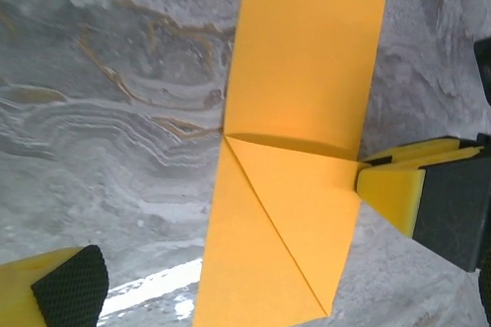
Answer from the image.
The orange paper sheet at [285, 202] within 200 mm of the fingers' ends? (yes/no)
Yes
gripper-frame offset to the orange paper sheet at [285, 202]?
3 mm left; 48 mm down; 90 mm forward
